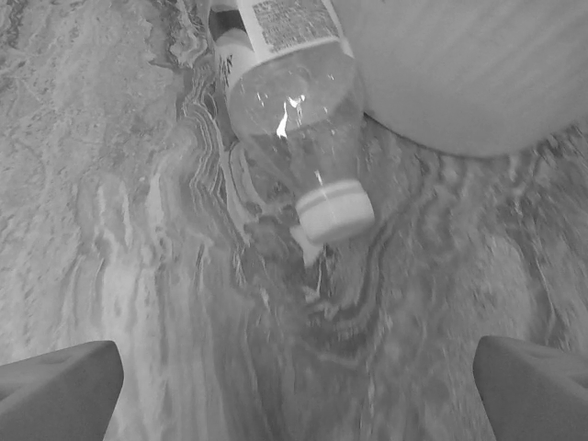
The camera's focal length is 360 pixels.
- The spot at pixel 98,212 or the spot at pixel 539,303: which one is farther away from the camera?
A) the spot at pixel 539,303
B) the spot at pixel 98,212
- A) the spot at pixel 539,303
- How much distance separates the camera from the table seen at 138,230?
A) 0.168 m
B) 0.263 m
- A) 0.168 m
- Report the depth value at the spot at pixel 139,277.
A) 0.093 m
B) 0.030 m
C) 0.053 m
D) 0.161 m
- D) 0.161 m
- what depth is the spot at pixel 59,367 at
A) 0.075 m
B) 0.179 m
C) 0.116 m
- A) 0.075 m
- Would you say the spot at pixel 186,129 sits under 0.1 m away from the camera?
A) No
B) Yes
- A) No
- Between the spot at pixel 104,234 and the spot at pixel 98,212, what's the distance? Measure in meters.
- 0.011 m
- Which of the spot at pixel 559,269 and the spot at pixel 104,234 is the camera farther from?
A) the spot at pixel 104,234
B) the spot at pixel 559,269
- B) the spot at pixel 559,269
